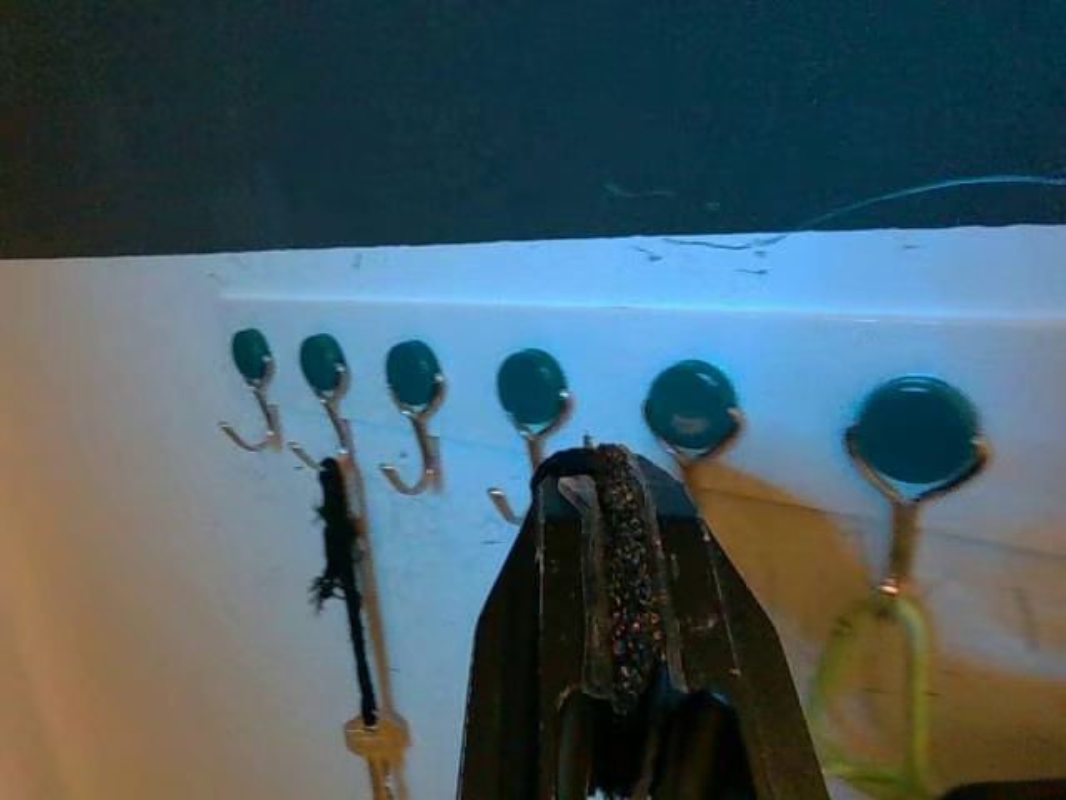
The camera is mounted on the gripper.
3.3 cm: is the round-based hook seen at (693, 415) wider than that? Format: JSON
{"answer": false}

At what distance from the camera does the round-based hook seen at (693, 415) appear? Report lengths in centimeters. Format: JSON
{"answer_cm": 14.0}

